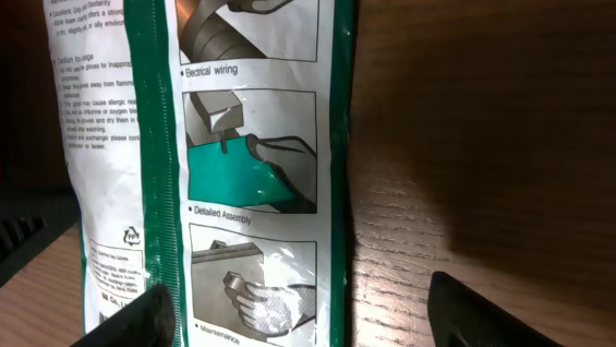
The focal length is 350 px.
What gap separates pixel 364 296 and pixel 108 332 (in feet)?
0.27

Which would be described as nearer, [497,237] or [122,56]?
[497,237]

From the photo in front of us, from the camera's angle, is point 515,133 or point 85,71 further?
point 85,71

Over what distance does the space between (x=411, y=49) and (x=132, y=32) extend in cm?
9.5

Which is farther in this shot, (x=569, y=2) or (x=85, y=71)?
(x=85, y=71)

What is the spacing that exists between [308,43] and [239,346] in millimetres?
107

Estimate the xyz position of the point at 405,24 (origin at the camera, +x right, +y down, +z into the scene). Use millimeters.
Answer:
(28, -44, 105)

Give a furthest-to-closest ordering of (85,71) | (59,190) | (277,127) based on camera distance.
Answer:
(59,190), (85,71), (277,127)

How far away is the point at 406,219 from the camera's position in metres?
0.11

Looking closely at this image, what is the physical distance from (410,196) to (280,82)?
54mm

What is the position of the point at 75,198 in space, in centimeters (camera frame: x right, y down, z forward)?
(-10.5, 1.1, 15.5)

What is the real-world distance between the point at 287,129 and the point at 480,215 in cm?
6.3

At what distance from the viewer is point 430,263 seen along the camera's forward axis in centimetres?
11.4

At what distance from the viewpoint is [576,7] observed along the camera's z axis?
92 mm

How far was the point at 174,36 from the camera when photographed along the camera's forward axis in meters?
0.12

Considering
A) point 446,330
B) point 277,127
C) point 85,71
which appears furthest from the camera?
point 85,71

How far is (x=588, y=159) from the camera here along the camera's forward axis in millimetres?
96

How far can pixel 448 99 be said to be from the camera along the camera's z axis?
10.5 centimetres

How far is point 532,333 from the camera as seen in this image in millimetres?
65

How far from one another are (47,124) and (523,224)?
0.661 ft

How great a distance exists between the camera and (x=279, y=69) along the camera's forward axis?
0.350ft

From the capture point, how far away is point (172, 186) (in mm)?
126

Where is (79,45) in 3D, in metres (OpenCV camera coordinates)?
(-0.090, -0.050, 0.135)
